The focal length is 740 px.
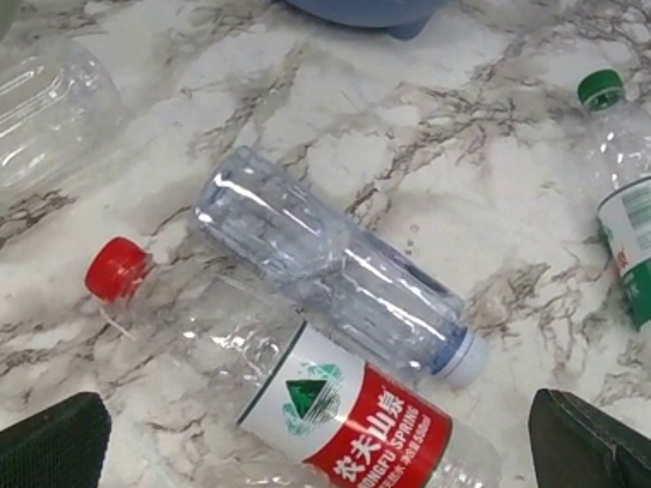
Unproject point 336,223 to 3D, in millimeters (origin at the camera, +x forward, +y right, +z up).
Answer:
(407, 7, 10)

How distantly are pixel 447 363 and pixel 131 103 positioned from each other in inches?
9.60

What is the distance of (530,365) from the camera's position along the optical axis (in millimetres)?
467

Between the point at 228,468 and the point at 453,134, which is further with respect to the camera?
the point at 453,134

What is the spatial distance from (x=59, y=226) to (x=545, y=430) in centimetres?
33.2

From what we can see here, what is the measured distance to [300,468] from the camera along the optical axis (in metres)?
0.328

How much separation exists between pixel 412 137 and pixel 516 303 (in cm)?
13.5

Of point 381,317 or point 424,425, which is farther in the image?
point 381,317

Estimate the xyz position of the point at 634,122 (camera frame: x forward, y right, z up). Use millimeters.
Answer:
(528, 220, 86)

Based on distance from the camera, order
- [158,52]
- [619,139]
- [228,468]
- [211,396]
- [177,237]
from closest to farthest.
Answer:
[228,468] → [211,396] → [177,237] → [158,52] → [619,139]

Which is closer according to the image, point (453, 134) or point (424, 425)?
point (424, 425)

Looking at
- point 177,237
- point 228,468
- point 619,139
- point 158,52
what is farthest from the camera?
point 619,139

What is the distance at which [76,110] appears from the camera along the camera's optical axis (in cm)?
41.2

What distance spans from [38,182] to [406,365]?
0.730 feet

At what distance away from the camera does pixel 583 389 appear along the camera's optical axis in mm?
471

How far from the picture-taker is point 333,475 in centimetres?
35.1

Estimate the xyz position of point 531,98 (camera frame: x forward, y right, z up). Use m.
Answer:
(0.579, 0.160, 0.111)

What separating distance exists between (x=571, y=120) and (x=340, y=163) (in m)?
0.209

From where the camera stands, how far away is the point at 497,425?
43.8cm

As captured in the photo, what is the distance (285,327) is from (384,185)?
0.162 metres

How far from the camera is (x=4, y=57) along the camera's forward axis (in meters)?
0.445

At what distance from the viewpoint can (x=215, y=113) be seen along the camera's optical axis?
0.476 metres

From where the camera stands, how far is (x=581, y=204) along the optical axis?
0.546 meters
